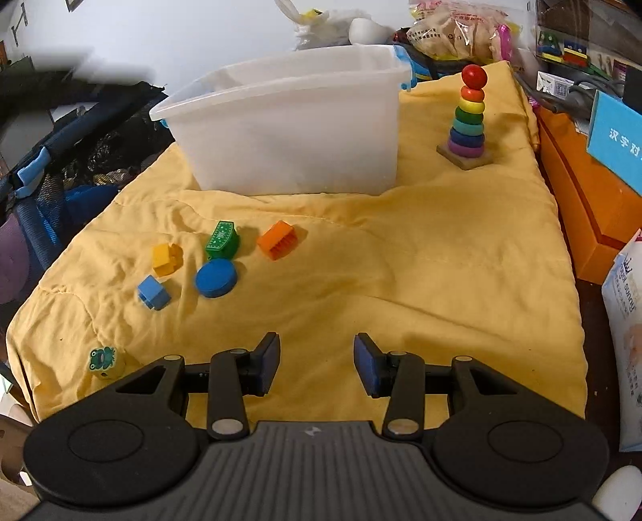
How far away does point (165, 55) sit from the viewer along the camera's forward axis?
2.555 feet

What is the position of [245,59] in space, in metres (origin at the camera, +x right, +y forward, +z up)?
(-0.227, 0.739, 0.656)

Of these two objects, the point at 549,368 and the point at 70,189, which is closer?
the point at 549,368

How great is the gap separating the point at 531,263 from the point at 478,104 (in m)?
0.196

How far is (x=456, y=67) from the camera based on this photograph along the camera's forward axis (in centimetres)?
41.7

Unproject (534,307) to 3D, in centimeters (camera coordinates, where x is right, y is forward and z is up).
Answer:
(15.8, 17.6, -2.7)

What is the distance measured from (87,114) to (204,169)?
1.411 feet

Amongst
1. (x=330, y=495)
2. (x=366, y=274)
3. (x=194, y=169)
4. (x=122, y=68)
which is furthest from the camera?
(x=122, y=68)

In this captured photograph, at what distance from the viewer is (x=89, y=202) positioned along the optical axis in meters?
0.634

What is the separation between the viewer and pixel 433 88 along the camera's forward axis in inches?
15.47

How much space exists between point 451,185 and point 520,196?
0.254 feet

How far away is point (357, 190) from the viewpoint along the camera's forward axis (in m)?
0.298

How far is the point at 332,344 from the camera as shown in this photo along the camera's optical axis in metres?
0.190

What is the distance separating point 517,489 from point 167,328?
243 millimetres

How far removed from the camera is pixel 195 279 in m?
0.247

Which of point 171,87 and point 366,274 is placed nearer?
point 366,274

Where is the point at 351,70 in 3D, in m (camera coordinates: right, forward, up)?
(0.042, 0.320, 0.256)

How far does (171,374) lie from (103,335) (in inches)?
8.31

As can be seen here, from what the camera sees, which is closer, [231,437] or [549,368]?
[231,437]

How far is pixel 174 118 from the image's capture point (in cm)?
25.0

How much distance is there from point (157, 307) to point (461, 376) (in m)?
0.240

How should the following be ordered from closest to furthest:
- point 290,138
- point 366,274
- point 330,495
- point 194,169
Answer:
point 330,495 < point 366,274 < point 290,138 < point 194,169

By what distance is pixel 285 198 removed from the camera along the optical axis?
0.287 metres
